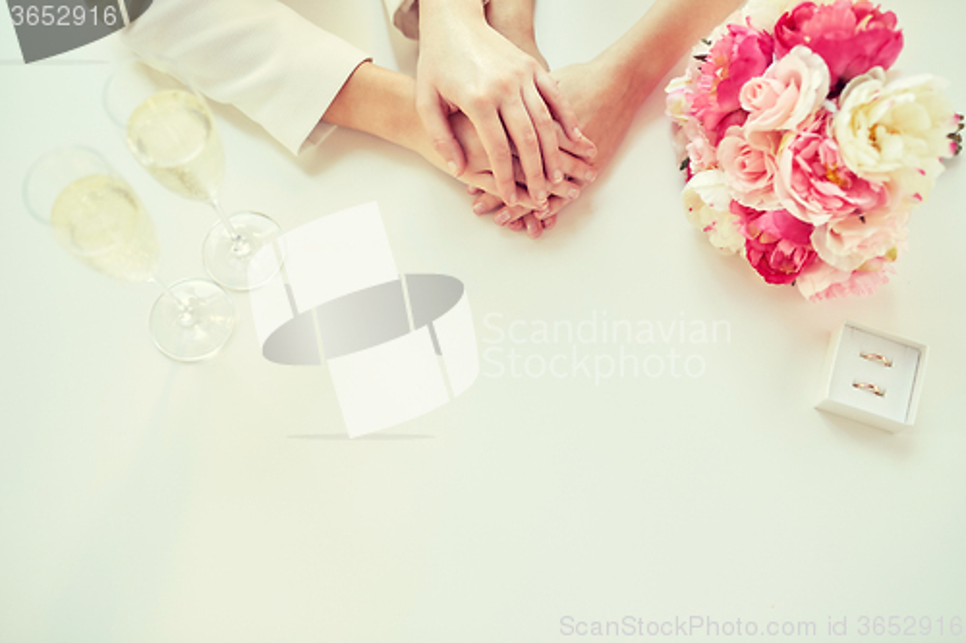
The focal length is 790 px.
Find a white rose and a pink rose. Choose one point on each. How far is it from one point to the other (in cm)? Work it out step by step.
White rose: pixel (895, 130), depth ≈ 49.5 cm
Pink rose: pixel (823, 180), depth ≈ 50.8 cm
Offset in the image plane ≈ 4.9 cm
Depth offset = 50.8 - 49.5 = 1.3 cm
Total distance = √(offset in the image plane² + depth offset²) = √(4.9² + 1.3²) = 5.1 cm
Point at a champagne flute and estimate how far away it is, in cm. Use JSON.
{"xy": [190, 167], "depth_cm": 52.2}
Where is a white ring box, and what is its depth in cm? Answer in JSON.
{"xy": [872, 375], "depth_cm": 58.8}
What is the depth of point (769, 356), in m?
0.608
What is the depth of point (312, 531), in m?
0.581
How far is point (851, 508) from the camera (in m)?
0.573
